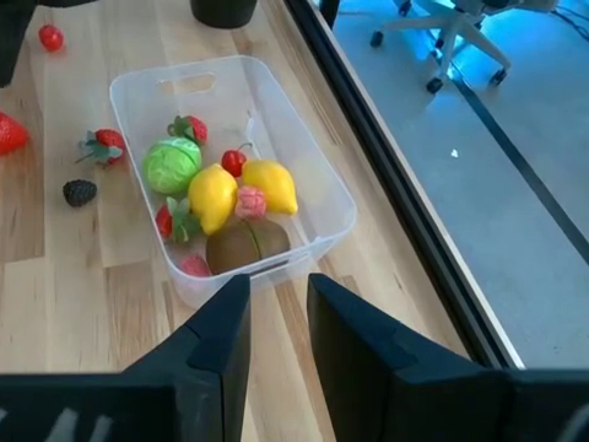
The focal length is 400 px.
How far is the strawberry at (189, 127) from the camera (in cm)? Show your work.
Physical size ≈ 3.3 cm
Endpoints: (173, 122), (206, 134)
Apparent size = √((206 − 173)² + (134 − 122)²) = 35 px
Depth = focal length × physical size ÷ apparent size = 400 × 3.3 ÷ 35 = 37.7 cm
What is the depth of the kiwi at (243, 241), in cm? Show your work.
Physical size ≈ 6.4 cm
Endpoints: (207, 254), (284, 228)
Apparent size = √((284 − 207)² + (254 − 228)²) = 81 px
Depth = focal length × physical size ÷ apparent size = 400 × 6.4 ÷ 81 = 31.6 cm
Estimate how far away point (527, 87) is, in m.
1.940
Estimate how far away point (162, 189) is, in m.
0.343
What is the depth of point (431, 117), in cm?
174.4
